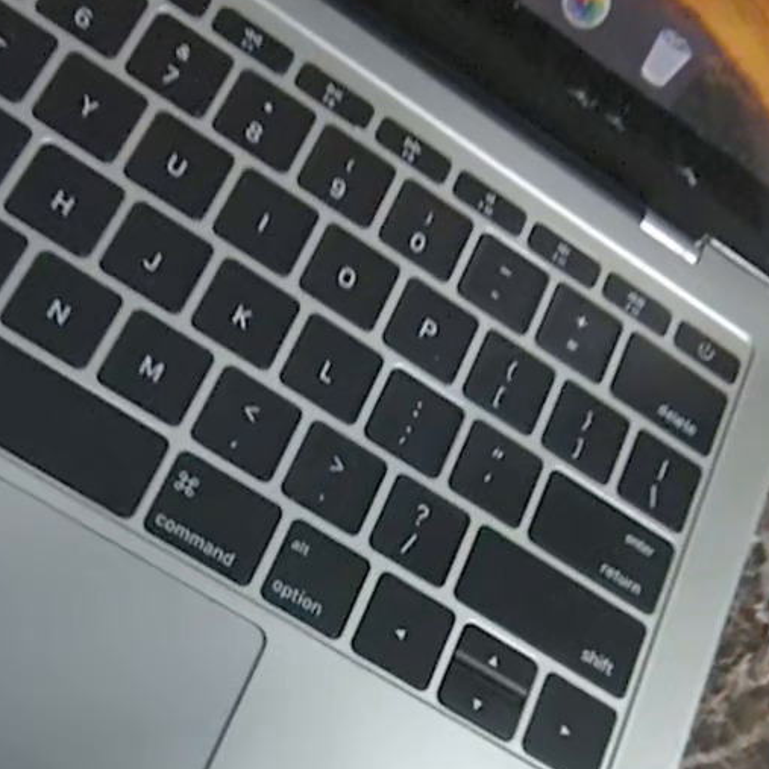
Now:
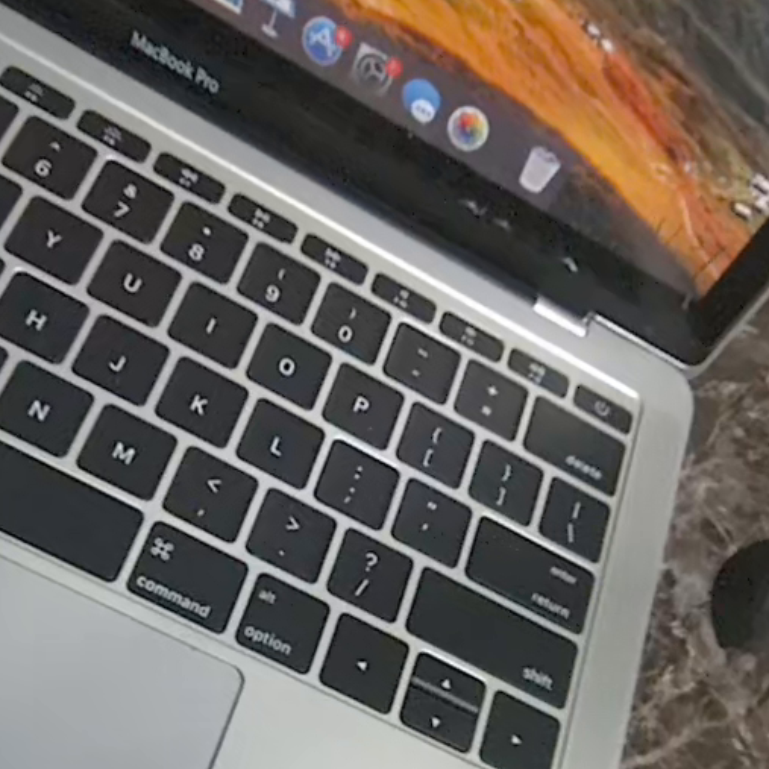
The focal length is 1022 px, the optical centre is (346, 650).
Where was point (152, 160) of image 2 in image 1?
[211, 15]
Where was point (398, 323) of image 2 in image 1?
[480, 234]
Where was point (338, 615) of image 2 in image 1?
[379, 573]
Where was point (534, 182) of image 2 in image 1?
[658, 74]
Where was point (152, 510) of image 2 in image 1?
[179, 438]
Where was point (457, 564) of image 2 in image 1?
[519, 525]
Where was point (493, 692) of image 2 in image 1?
[545, 674]
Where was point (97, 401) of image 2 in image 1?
[126, 305]
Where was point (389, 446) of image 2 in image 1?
[455, 381]
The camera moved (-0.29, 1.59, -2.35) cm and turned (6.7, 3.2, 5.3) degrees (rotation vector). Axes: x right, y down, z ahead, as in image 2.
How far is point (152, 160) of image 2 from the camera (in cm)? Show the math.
Match in image 1: (211, 15)
Lens distortion: small, but non-square pixels can throw off triangulation
Depth by eye: about 23.9 cm
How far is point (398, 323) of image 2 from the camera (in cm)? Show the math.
Match in image 1: (480, 234)
Lens distortion: small, but non-square pixels can throw off triangulation
Depth by eye: about 24.7 cm
